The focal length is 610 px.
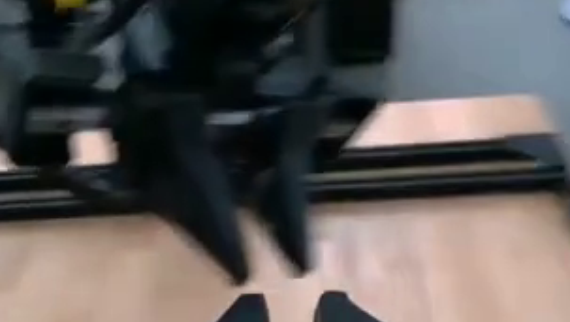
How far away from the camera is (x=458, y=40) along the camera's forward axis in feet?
9.507

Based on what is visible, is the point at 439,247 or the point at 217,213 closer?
the point at 217,213

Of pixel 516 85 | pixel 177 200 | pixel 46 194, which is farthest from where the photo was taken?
pixel 516 85

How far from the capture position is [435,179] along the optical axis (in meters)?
0.701

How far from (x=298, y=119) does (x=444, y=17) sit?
296.4 cm

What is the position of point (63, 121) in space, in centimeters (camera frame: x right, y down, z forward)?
(-9.1, -1.6, 24.7)

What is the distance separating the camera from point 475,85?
257.3cm

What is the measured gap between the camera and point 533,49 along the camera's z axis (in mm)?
2768

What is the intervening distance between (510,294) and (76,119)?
18.13 inches

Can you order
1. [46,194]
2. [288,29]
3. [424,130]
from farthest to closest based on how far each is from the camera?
1. [424,130]
2. [46,194]
3. [288,29]

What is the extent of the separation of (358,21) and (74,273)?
2166 millimetres

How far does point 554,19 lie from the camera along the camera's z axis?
2.979 m

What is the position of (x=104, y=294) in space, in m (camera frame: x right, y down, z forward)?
(-0.182, 0.134, 0.596)

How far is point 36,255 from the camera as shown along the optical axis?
0.646m

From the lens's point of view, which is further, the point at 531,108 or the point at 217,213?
the point at 531,108

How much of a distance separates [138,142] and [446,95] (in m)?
2.392

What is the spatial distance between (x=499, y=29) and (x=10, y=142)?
116.73 inches

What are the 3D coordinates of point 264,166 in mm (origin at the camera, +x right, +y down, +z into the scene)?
(-10, 3, 293)

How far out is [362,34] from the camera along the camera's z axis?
2.650m

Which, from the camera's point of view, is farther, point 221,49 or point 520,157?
point 520,157

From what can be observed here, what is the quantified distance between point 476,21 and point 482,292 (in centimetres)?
265.0

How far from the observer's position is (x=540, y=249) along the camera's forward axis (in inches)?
24.48

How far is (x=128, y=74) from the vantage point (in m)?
0.261
